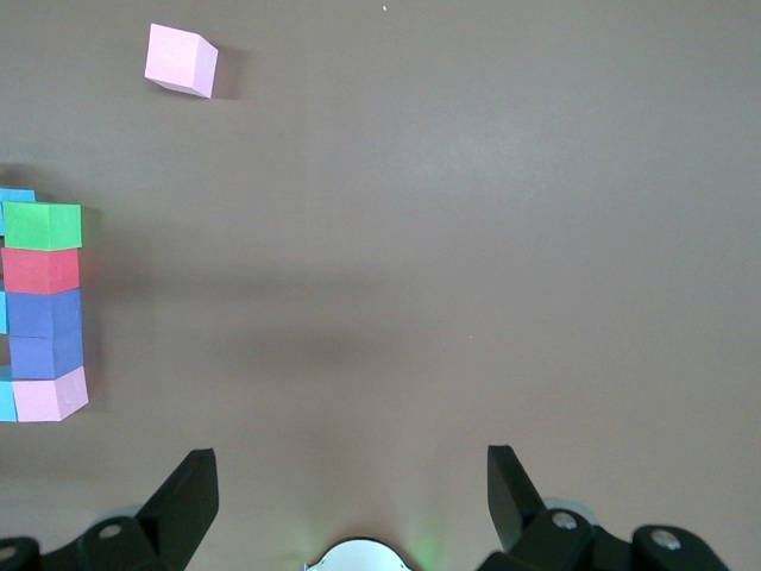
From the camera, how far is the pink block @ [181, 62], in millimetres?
551 mm.
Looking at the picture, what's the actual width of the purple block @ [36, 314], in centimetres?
6 cm.
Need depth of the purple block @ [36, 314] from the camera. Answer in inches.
24 in.
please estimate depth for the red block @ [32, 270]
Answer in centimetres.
60 cm.
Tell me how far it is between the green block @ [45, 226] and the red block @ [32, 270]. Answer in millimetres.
65 mm.
